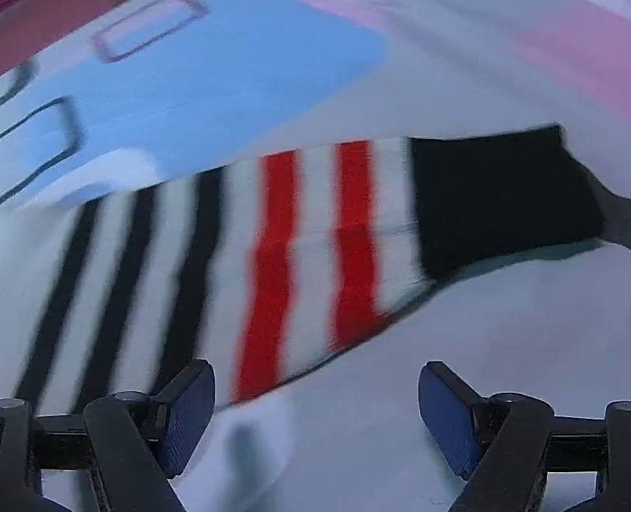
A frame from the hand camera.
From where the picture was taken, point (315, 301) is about 20.3 centimeters away.
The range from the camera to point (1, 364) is 22.2 centimeters.
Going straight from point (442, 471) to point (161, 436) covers 9.7 centimeters.
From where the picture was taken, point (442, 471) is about 15.2 centimeters away.
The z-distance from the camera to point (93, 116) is 35.7 centimeters.
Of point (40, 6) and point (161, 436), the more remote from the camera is point (40, 6).
